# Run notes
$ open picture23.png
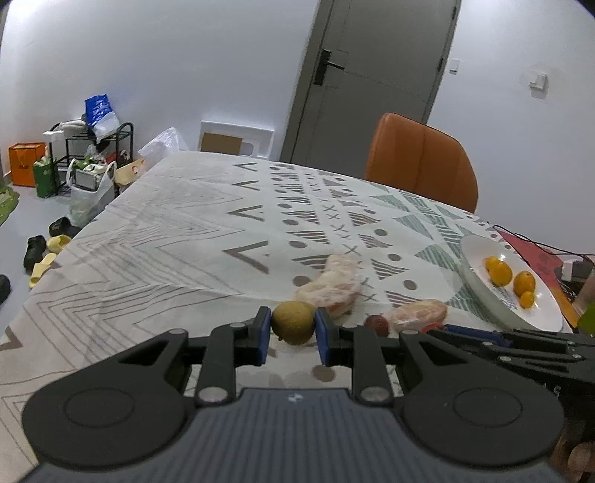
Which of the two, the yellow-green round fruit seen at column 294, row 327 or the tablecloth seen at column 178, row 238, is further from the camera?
the tablecloth
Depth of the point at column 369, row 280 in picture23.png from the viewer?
27.3cm
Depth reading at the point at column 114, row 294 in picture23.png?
17.9cm
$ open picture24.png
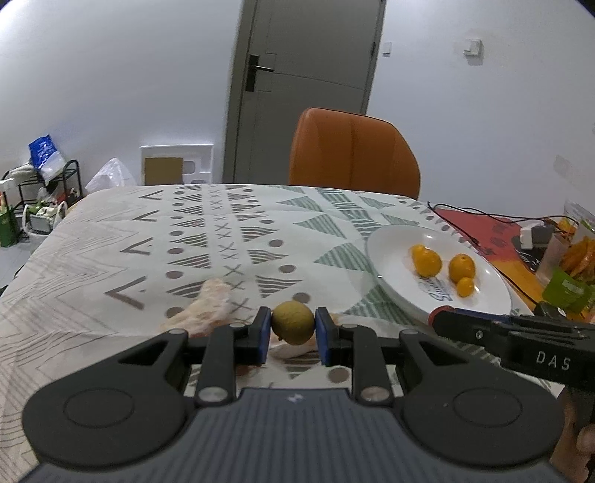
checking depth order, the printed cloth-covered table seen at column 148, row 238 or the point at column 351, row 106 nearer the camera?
the printed cloth-covered table seen at column 148, row 238
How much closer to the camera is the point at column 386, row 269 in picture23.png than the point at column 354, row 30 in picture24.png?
101.0cm
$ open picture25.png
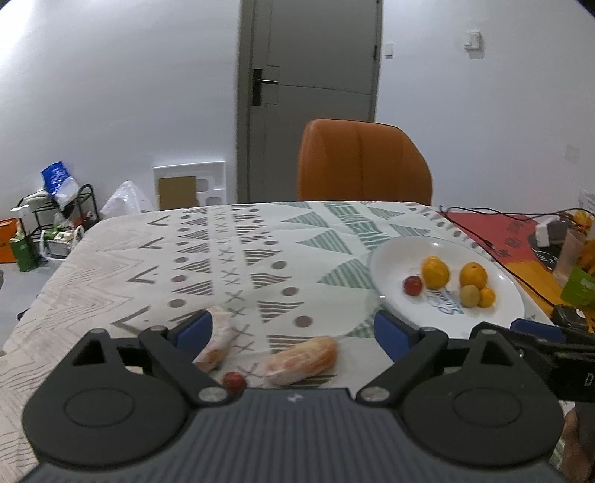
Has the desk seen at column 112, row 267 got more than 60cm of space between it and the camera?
no
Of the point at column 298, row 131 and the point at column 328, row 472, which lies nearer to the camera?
the point at column 328, row 472
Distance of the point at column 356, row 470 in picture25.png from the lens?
3.7cm
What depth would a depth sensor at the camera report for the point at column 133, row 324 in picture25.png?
23.7cm
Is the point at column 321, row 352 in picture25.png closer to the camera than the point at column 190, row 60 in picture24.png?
yes
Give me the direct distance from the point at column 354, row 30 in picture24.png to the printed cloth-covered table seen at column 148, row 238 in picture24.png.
176.7cm
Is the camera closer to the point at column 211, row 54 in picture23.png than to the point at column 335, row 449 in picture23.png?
no
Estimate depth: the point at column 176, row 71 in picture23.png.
127.5cm
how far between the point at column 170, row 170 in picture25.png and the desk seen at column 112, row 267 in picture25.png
136.9cm
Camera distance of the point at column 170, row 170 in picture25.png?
149.8cm
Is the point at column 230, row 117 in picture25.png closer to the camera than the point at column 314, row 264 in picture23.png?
no
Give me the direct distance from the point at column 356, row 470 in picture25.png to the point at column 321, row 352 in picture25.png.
18.4cm
